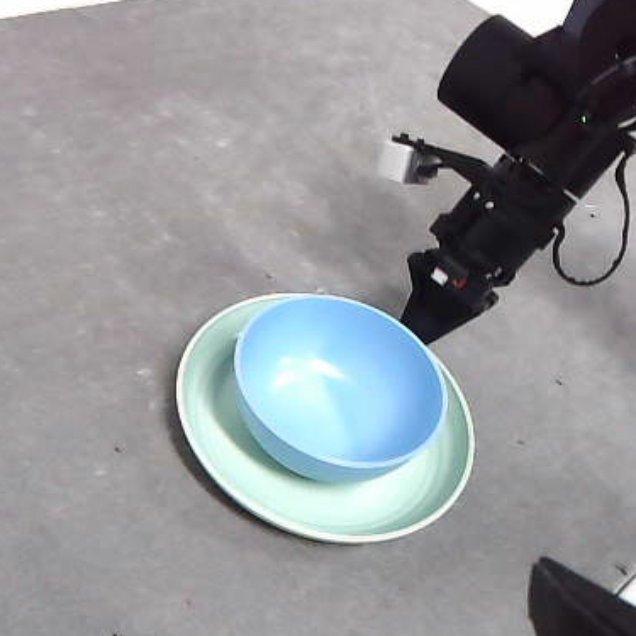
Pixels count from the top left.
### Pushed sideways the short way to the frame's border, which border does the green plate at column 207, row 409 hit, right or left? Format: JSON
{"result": "left"}

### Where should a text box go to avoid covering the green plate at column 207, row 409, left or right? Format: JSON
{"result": "right"}

